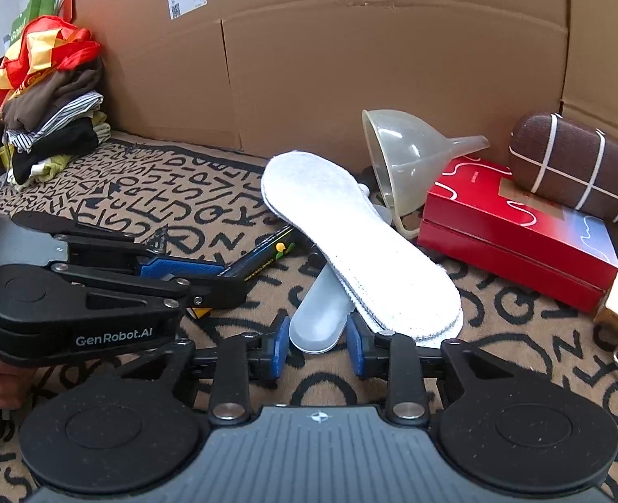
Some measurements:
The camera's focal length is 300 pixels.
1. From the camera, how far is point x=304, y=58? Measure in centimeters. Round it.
26 centimeters
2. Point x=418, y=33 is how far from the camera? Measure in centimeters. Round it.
19 centimeters
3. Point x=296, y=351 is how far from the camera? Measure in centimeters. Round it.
16 centimeters
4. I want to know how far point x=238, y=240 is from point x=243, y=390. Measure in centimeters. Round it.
18 centimeters
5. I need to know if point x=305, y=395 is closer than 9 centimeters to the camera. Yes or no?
No
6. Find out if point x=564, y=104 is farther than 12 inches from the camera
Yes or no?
No
